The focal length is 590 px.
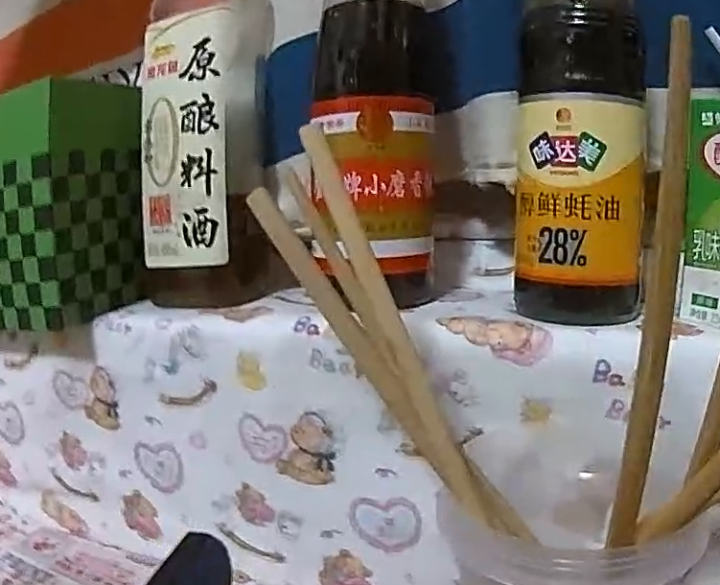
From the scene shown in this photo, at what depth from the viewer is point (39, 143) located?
0.864 feet

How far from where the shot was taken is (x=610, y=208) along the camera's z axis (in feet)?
0.73

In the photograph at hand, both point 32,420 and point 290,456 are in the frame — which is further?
point 32,420

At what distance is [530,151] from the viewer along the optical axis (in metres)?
0.24

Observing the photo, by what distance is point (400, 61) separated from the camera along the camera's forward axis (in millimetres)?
265

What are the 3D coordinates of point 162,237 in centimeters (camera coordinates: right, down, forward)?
(-10.9, -3.2, 31.0)

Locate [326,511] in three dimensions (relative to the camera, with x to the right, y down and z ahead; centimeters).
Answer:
(-1.9, 10.5, 27.1)

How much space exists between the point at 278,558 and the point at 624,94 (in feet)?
0.91

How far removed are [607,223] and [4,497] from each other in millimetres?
426

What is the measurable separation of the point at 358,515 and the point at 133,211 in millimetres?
215

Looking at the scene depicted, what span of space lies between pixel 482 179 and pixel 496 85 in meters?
0.05

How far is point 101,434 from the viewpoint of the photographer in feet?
1.02

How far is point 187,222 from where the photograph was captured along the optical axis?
0.30 meters

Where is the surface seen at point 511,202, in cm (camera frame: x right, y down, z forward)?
(8.7, -5.4, 33.5)

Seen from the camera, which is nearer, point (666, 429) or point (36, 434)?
point (666, 429)

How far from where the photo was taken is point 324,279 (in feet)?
0.60

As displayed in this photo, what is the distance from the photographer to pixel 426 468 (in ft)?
0.82

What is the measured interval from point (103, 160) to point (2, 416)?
0.18 meters

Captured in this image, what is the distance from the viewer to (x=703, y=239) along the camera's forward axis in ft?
0.76

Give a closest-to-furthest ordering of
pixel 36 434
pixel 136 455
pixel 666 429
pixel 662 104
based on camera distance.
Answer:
pixel 666 429 → pixel 662 104 → pixel 136 455 → pixel 36 434

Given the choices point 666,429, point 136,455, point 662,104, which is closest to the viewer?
point 666,429

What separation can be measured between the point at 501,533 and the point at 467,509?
0.02 m

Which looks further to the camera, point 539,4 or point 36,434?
point 36,434
